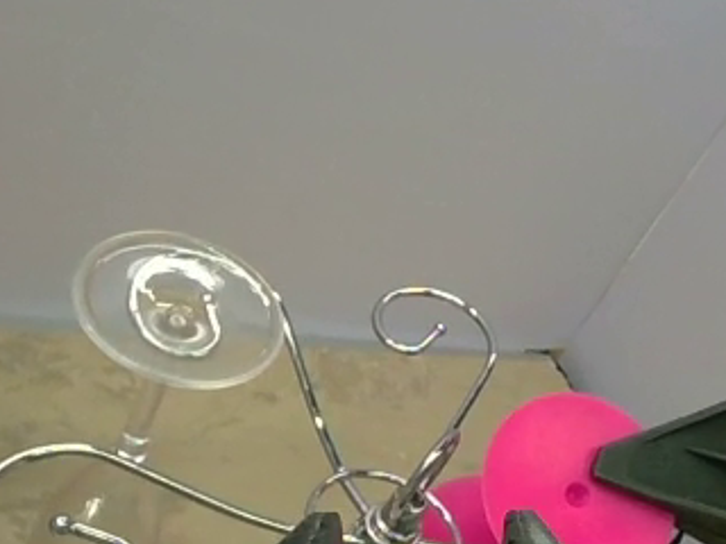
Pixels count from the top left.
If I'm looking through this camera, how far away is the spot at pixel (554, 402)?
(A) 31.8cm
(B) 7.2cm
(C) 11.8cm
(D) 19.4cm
A
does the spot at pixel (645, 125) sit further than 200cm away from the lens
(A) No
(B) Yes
A
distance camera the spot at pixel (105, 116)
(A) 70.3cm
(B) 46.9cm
A
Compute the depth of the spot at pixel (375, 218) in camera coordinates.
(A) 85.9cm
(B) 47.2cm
A
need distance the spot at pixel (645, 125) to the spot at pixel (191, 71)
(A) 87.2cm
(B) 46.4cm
B
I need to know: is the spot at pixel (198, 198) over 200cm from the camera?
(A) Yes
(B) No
B
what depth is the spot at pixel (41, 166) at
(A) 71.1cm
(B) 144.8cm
A
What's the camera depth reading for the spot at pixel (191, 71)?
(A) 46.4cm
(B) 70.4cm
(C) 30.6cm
B
